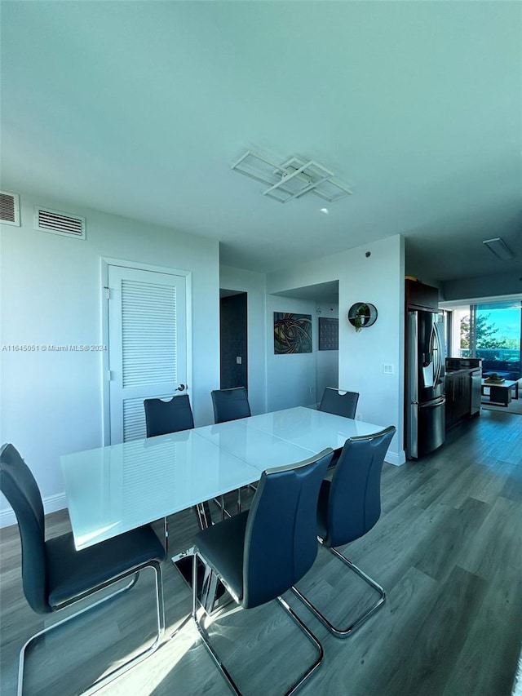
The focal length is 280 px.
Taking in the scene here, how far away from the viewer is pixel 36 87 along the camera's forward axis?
1.34m

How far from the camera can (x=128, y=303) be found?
285cm

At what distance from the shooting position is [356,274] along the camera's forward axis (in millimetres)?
3750

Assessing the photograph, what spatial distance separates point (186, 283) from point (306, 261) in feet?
6.87

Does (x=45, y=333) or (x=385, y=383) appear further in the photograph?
(x=385, y=383)

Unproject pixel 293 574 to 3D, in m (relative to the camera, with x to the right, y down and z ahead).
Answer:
(0.14, 0.96, 1.18)

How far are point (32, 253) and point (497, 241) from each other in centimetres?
501

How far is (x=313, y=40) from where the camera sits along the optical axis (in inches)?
44.9

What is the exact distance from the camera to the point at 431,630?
4.62 ft

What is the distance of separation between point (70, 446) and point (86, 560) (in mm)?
1561

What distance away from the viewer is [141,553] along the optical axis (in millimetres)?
1350

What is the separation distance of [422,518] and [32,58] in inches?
145

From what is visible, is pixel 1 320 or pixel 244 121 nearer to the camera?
pixel 244 121

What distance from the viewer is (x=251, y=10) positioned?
1.04 m

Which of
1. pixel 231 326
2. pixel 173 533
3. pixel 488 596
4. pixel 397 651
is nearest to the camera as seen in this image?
pixel 397 651

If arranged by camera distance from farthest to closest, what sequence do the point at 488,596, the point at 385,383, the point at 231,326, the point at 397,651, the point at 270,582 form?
the point at 231,326 > the point at 385,383 > the point at 488,596 > the point at 397,651 > the point at 270,582

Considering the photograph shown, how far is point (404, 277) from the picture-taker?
11.0 feet

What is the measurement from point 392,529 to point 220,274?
4.00m

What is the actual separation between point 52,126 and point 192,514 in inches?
113

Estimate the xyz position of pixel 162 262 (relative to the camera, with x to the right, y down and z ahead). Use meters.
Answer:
(-1.08, -0.94, 3.07)

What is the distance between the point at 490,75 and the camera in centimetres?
129

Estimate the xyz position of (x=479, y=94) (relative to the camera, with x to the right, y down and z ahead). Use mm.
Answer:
(1081, -1257, 1384)

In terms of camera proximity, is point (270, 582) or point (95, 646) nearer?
point (270, 582)
